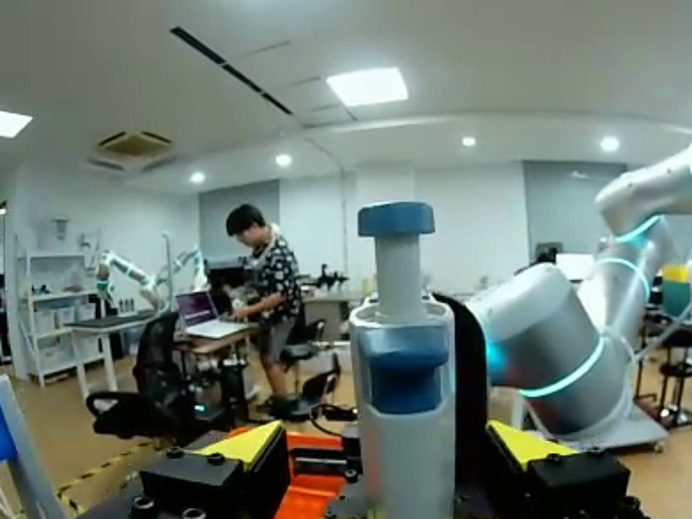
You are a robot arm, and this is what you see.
> Which is nearer to us in this shot, the surface at 170,224 or the surface at 533,85?
surface at 533,85
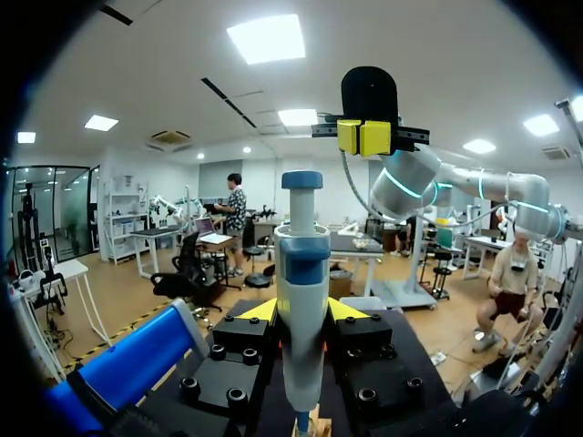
> Which is nearer to us in this shot, the surface at 449,265 or the surface at 264,165?
surface at 449,265
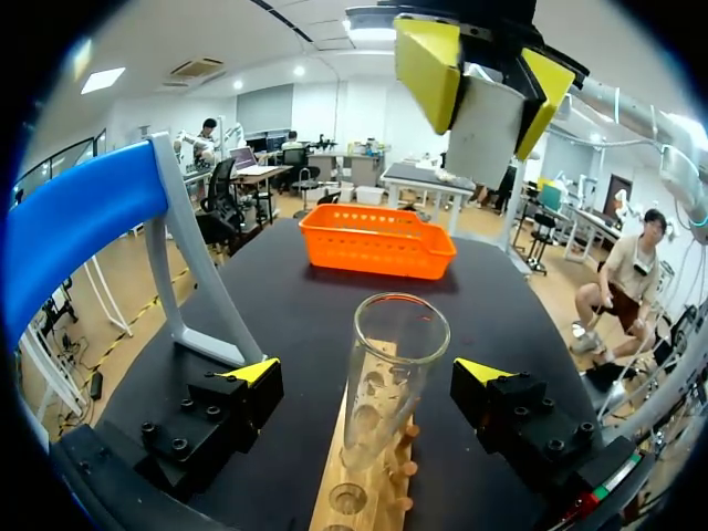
> Which is nearer to us in this shot, the surface at 539,281 or the surface at 257,455?
surface at 257,455
